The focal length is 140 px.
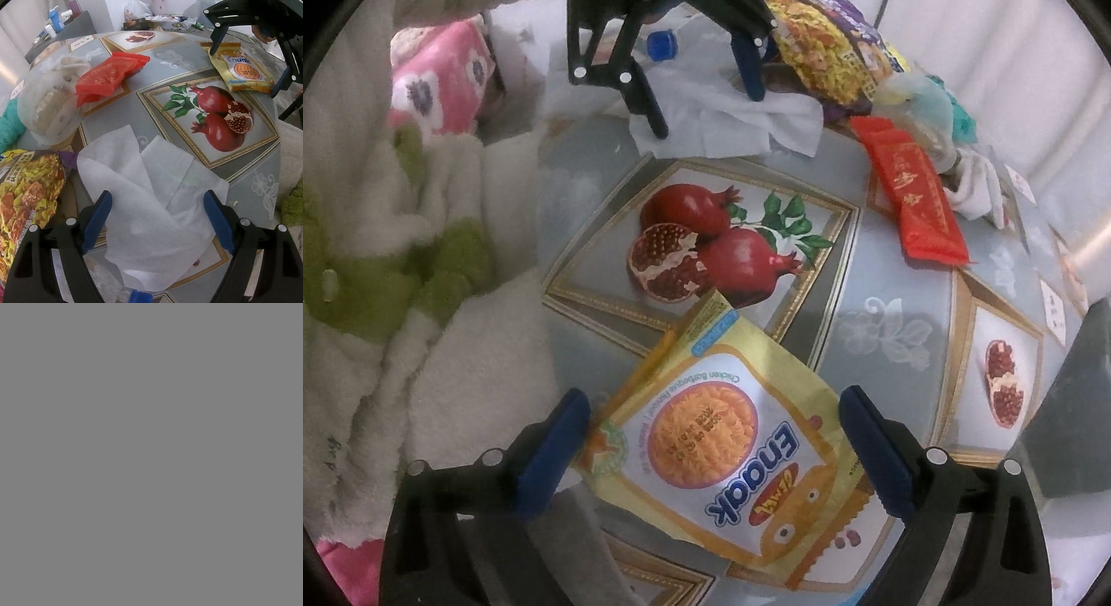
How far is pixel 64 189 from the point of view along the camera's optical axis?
0.13 meters

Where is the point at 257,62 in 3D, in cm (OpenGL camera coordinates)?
(17.4, 15.4, -15.7)

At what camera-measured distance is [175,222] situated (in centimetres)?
11.1

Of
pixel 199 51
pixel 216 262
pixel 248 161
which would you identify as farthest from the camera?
pixel 199 51

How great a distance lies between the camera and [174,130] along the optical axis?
0.14m

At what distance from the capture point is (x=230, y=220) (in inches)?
2.73

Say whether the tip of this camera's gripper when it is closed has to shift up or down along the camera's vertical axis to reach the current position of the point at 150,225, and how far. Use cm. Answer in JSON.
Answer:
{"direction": "down", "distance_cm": 2.2}

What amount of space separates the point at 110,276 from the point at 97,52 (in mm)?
325

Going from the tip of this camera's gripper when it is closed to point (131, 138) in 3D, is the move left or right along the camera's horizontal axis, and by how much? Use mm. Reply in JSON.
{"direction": "left", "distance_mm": 23}

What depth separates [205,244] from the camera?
0.10 metres

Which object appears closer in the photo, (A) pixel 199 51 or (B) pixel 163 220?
(B) pixel 163 220

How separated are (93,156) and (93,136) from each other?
0.02 metres

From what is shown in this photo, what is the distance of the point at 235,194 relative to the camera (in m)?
0.11

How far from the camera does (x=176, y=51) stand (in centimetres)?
18.3

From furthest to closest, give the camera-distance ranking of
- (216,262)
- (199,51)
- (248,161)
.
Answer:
(199,51) → (248,161) → (216,262)

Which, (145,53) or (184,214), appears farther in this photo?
(145,53)

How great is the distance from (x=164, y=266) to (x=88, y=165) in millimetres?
121

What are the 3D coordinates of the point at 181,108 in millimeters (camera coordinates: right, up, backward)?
(32, 47, -148)

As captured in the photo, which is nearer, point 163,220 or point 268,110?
point 163,220

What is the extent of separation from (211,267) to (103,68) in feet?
0.83

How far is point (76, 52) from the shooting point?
0.22 m

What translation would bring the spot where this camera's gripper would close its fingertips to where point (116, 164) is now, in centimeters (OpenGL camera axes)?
(-3.7, 2.9, -0.3)

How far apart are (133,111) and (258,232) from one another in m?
0.15

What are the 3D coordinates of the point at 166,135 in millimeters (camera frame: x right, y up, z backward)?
(14, 15, -139)

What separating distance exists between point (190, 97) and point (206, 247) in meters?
0.16

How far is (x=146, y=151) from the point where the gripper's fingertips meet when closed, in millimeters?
43

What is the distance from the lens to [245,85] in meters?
0.14
